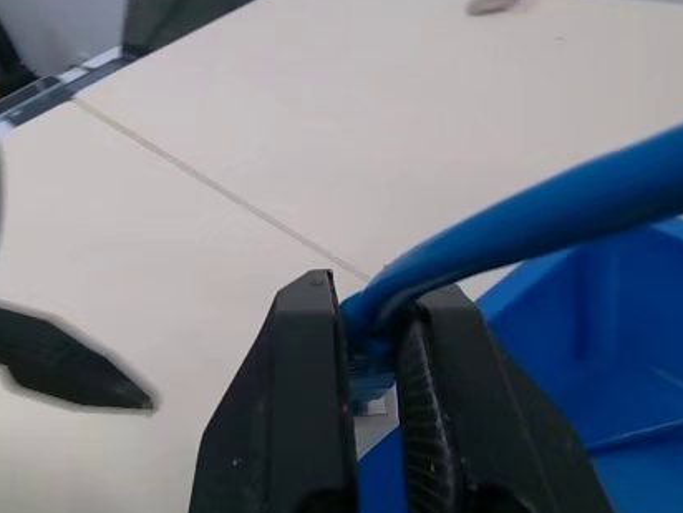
(1) I want the one farther from the camera, the point at (214, 236) or the point at (136, 155).
Solution: point at (136, 155)
(2) Checking: how far is the point at (12, 332) from the point at (383, 298)? Use m. No need to be exact. Just the number.
Solution: 0.14
(3) Which one is more distant from the lens: the point at (612, 419) or the point at (586, 205)?
Solution: point at (612, 419)
(4) How far do you reckon the point at (612, 419) is from the point at (586, 205)? Use m. No need to be exact. Just the number.
Solution: 0.24
(5) The point at (62, 381): how much farther than the point at (383, 298)? Use m. No need to be exact. Just the number.
Solution: 0.10
(6) How far is the point at (12, 332) from where the picture was taken? Use m. No need to be exact. Just the number.
Solution: 0.18
(7) What's the 3D distance the point at (62, 381) to the point at (136, 155)? Use m. No need to be exact. Just the number.
Solution: 0.40
